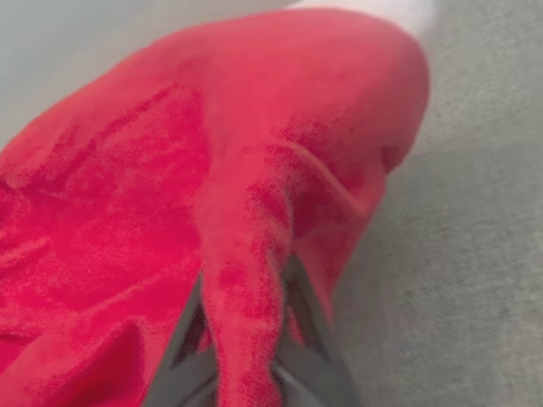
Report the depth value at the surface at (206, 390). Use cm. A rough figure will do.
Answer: 7 cm.
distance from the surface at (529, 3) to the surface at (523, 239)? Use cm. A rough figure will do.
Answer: 9 cm.
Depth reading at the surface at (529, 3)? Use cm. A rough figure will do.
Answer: 19 cm.
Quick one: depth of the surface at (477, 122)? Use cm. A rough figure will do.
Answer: 17 cm.
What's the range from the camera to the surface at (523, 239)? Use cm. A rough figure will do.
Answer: 14 cm.
